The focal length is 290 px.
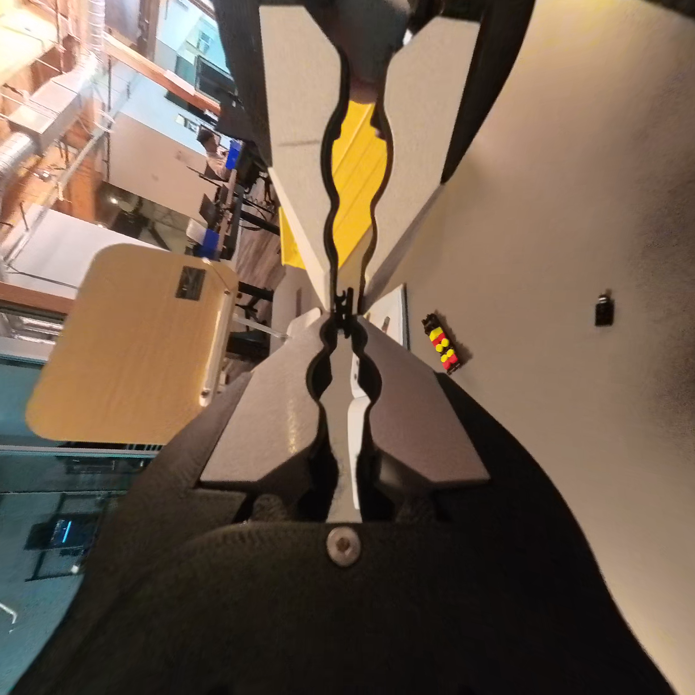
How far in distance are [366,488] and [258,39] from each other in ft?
1.138

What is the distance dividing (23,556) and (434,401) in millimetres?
6087

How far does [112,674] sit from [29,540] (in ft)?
19.950

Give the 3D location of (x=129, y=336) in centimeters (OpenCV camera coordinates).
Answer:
(-35.5, -1.8, 47.5)

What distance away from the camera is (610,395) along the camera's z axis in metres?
0.187

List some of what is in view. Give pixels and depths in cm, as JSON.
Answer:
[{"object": "table", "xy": [564, 169], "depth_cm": 24.7}]

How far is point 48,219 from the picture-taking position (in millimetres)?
4556

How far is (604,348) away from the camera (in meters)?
0.194

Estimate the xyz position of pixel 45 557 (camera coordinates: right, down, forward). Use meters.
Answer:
(-3.940, 2.739, 3.807)

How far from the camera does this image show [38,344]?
3277mm

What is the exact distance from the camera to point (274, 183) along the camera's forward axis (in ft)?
0.361

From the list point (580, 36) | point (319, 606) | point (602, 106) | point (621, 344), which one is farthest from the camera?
point (580, 36)

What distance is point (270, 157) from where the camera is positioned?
10.5cm

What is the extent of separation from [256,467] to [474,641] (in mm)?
48

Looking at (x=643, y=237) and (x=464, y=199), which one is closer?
(x=643, y=237)

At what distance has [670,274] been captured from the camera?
177mm

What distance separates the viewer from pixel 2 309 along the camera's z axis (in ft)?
7.380

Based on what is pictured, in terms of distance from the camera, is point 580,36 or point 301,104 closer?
point 301,104
